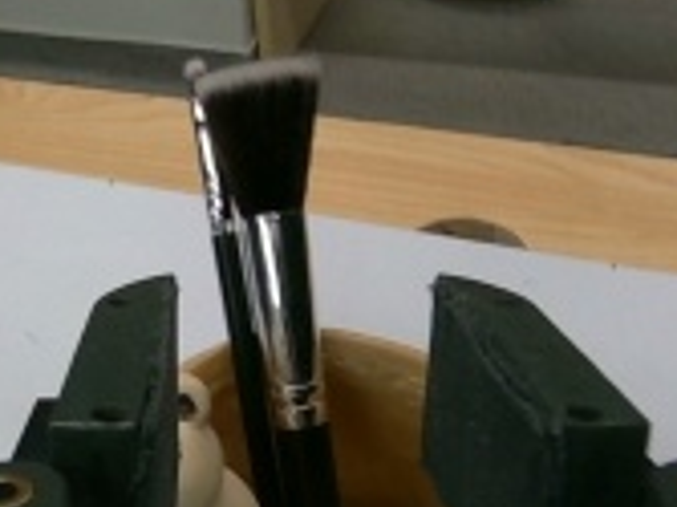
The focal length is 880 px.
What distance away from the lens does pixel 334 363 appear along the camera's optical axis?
0.200 metres

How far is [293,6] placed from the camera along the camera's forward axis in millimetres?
1598

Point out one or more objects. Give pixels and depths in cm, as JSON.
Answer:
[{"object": "makeup brush", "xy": [277, 314], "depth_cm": 17.6}]

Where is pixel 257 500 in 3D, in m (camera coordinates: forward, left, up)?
(0.181, 0.017, -0.052)

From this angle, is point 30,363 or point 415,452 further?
point 30,363

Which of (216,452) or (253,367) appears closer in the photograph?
(216,452)

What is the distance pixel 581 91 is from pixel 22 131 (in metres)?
1.239

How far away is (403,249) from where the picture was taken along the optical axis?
1.091 ft

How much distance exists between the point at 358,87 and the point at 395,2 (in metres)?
0.308

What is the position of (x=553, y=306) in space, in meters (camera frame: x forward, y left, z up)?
(0.308, -0.071, -0.018)

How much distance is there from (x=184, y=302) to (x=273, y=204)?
145 millimetres

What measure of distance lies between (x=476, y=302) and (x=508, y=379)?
16 millimetres

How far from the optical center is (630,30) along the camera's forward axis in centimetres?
165.7

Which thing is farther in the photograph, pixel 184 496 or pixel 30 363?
pixel 30 363

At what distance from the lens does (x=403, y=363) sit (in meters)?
0.194

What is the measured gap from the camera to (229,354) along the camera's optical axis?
184 mm

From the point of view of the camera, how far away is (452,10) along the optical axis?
174.7 centimetres

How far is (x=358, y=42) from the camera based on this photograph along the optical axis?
1.670 metres
